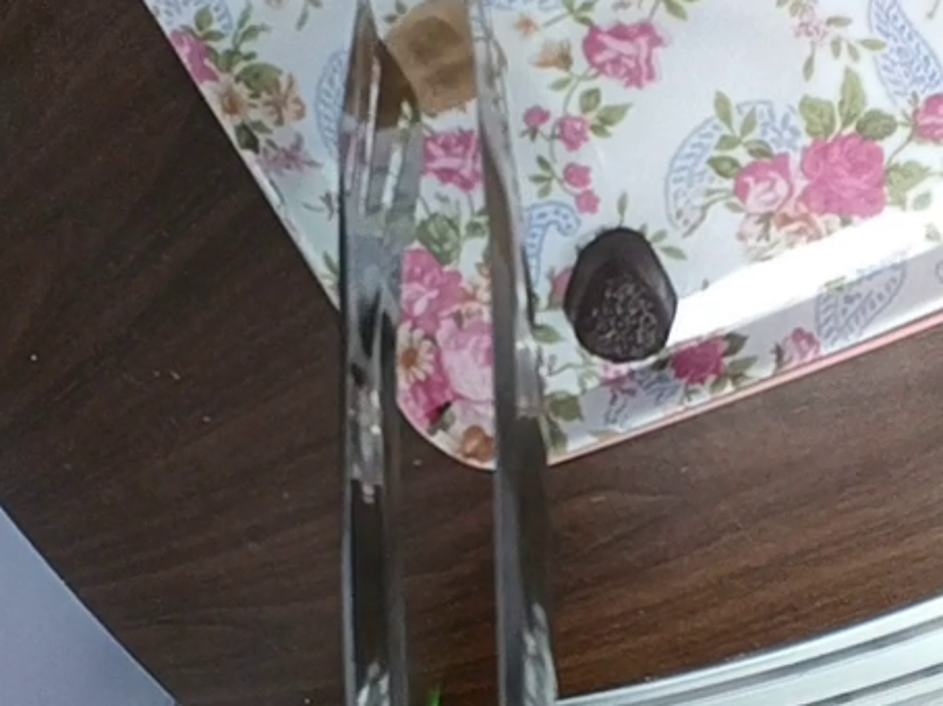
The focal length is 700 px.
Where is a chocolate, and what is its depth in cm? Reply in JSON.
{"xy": [618, 297], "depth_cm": 16.9}
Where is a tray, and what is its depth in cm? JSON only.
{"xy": [840, 83], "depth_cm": 14.0}
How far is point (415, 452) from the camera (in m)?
0.238
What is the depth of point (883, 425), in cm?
18.8
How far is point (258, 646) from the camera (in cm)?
32.5
